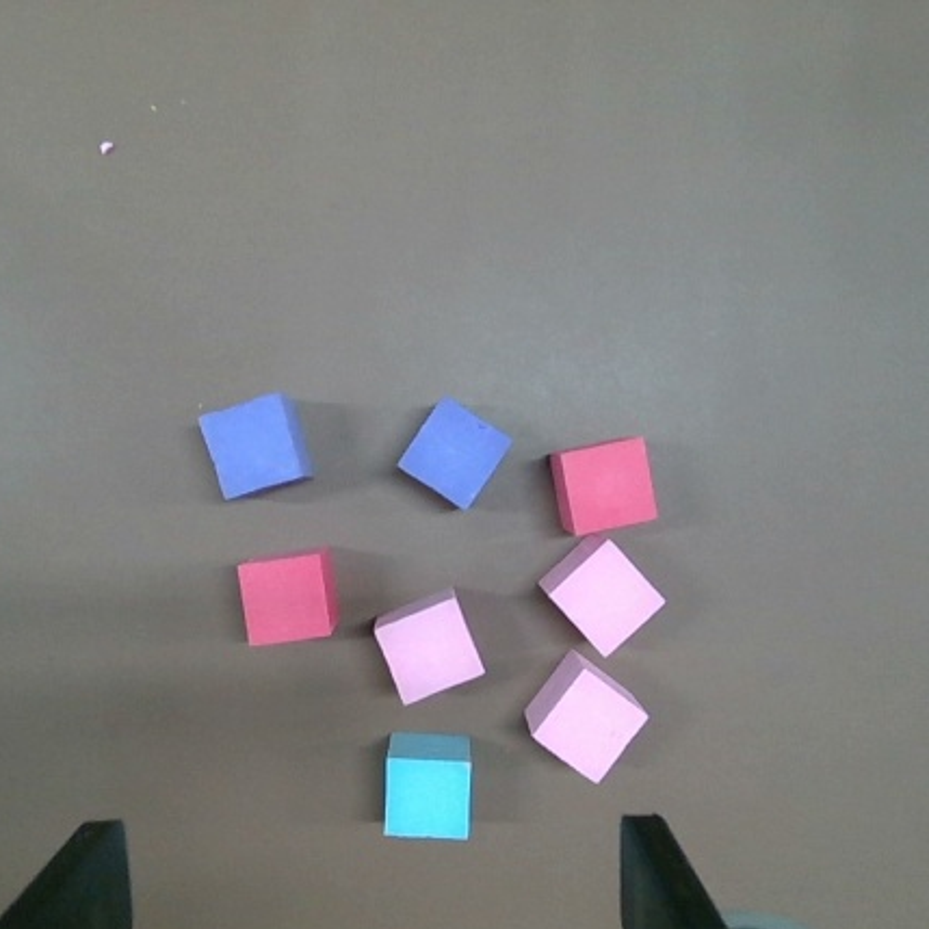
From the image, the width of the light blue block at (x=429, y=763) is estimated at 2.4 inches.
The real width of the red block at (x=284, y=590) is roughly 2.5 inches.
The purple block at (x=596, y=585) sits 23.3 inches from the camera.
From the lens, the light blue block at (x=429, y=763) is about 23.9 inches away.
